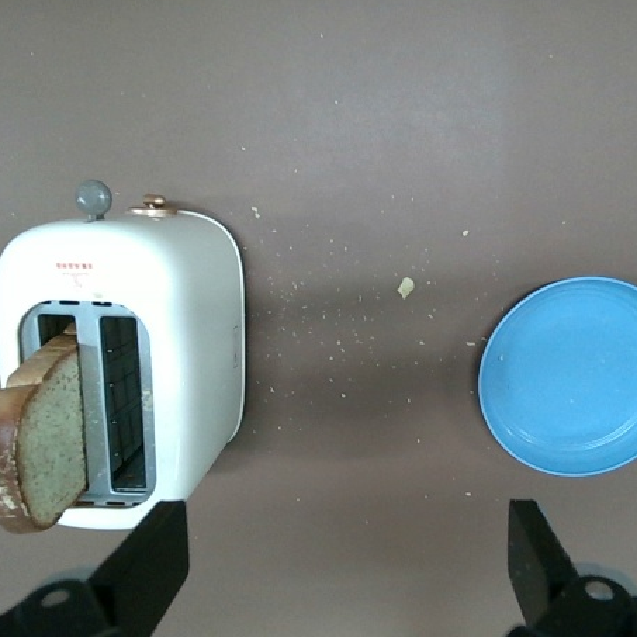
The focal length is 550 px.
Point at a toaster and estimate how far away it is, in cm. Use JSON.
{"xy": [146, 281], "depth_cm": 35.6}
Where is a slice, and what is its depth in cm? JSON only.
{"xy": [31, 436], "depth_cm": 31.7}
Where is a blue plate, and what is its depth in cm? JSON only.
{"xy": [584, 363], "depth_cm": 53.0}
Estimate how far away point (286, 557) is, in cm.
57.7
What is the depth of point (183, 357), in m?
0.373
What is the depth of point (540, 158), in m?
0.495
